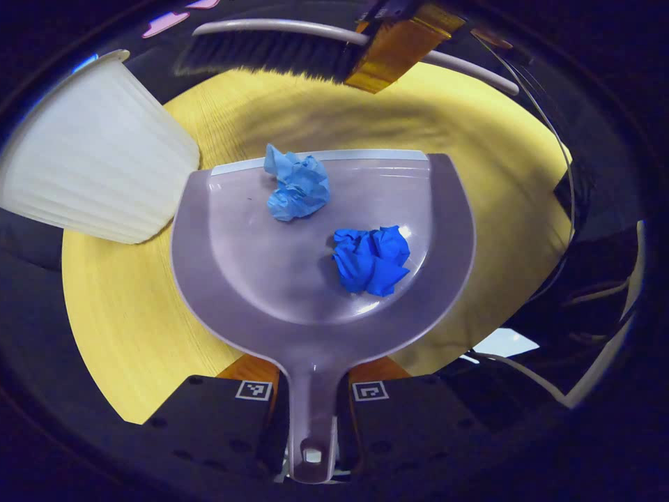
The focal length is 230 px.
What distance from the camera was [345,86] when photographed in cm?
24.9

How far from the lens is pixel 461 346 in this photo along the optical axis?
0.532 feet

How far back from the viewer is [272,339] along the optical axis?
115mm

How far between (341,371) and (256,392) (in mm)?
43

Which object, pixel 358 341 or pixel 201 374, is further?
pixel 201 374

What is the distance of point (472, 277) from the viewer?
6.98 inches

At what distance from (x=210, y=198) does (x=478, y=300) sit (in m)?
0.251

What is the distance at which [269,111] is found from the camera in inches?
9.56

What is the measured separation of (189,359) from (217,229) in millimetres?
163

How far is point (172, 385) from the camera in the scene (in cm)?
16.1

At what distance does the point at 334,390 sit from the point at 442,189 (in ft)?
0.523

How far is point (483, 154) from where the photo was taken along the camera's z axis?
209mm

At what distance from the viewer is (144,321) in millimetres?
182

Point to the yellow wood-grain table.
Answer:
(118, 327)

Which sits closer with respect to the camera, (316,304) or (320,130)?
(316,304)

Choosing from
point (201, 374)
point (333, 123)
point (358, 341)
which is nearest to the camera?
point (358, 341)

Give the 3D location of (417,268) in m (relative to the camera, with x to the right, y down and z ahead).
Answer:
(0.058, 0.013, 0.148)

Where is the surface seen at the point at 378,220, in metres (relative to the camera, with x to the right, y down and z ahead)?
(0.031, -0.024, 0.153)
